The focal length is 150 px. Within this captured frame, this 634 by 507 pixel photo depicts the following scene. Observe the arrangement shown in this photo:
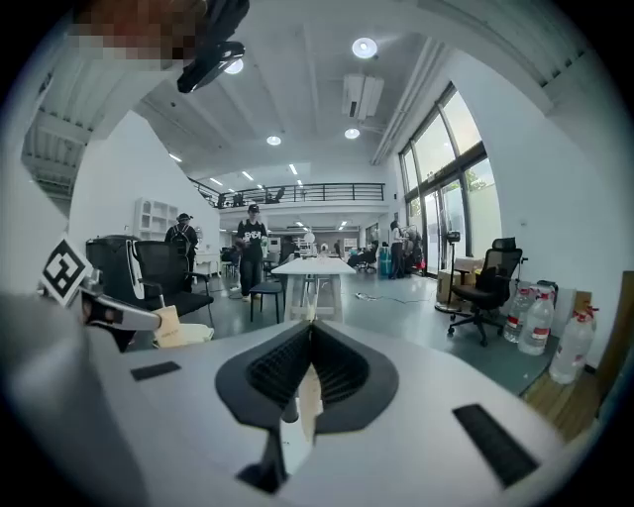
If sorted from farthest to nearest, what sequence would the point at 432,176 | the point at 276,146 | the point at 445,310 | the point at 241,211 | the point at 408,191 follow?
the point at 241,211
the point at 276,146
the point at 408,191
the point at 432,176
the point at 445,310

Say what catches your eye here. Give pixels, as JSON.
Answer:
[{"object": "office chair", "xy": [487, 277]}]

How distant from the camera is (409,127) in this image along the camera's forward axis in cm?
315.6

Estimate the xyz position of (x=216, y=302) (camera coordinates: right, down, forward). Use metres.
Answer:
(-1.623, 0.878, 2.105)

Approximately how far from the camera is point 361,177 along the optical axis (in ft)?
18.80

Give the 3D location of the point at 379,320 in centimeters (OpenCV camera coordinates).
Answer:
(77.2, 86.0, 161.6)

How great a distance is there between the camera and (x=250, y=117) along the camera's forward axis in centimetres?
407.6

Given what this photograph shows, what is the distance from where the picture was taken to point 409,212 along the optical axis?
14.431ft

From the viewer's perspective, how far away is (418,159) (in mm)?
3554

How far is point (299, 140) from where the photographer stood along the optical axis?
5224 millimetres

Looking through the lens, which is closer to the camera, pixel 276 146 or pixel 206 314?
pixel 206 314

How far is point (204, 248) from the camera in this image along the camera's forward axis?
12.245 feet

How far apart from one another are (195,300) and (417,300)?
294.6 cm

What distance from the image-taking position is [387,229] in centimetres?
551.6

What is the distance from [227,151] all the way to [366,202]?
6.43 metres

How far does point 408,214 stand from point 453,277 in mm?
3410

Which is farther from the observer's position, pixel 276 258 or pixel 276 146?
pixel 276 146

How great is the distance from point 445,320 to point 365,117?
5415 millimetres
